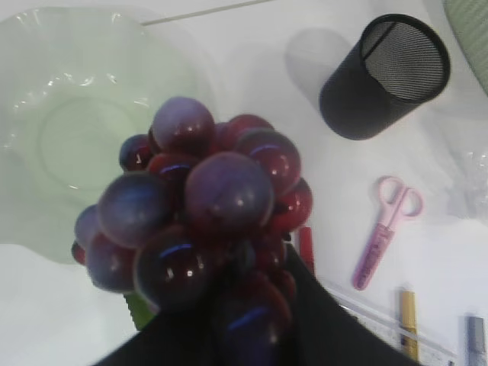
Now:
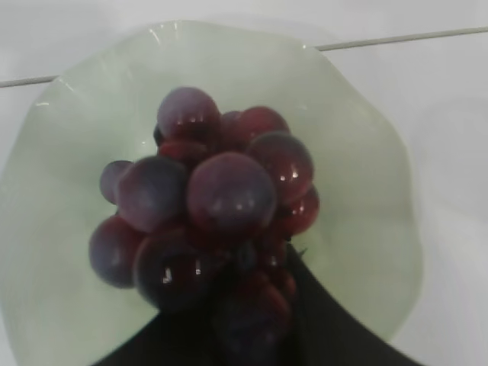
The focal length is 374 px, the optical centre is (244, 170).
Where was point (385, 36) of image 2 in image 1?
[197, 13]
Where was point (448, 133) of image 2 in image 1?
[244, 70]
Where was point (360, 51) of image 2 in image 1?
[181, 23]
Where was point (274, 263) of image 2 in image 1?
on the gripper
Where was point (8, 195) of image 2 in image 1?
out of view
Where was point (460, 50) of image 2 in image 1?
[247, 17]
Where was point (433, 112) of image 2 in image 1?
[233, 58]
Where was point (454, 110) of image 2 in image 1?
[246, 55]
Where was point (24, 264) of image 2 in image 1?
out of view
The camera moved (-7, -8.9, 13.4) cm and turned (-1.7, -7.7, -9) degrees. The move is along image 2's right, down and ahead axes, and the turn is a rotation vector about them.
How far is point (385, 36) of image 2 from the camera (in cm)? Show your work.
In image 1: (197, 13)
Lens distortion: small
Without the rotation = (197, 13) rotated by (1.7, 7.7, 9) degrees = (273, -1)
Disparity in x = 273 - 385 = -112 px
Pixels from centre = 273 - 244 = 29 px
Depth = (focal length × move right - pixels from centre × move ahead) / disparity = (374 × (-7) - 29 × 13.4) / (-112) = (-2618 - 388.6) / (-112) = -3006.6 / (-112) = 26.8 cm
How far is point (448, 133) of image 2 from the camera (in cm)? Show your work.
In image 1: (244, 70)
Lens distortion: small
Without the rotation = (244, 70) rotated by (1.7, 7.7, 9) degrees = (312, 62)
Disparity in x = 312 - 448 = -136 px
Pixels from centre = 312 - 244 = 68 px
Depth = (focal length × move right - pixels from centre × move ahead) / disparity = (374 × (-7) - 68 × 13.4) / (-136) = (-2618 - 911.2) / (-136) = -3529.2 / (-136) = 25.9 cm
